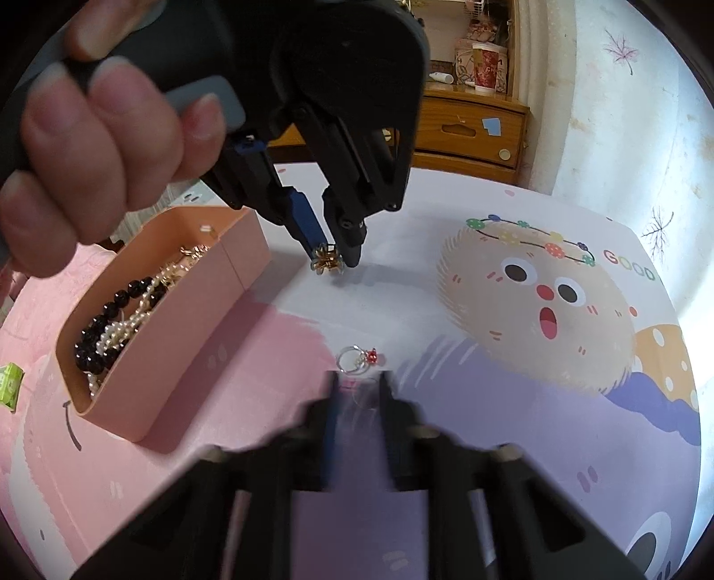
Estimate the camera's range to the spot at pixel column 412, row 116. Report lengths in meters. 0.071 meters
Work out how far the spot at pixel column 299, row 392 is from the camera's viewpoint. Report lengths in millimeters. 136 millimeters
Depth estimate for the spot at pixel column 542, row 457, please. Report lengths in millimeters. 97 millimeters
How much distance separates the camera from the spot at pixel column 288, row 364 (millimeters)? 147 millimeters
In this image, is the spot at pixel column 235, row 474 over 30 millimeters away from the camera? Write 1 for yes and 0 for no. 1
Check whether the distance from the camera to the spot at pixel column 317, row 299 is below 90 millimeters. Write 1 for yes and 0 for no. 0
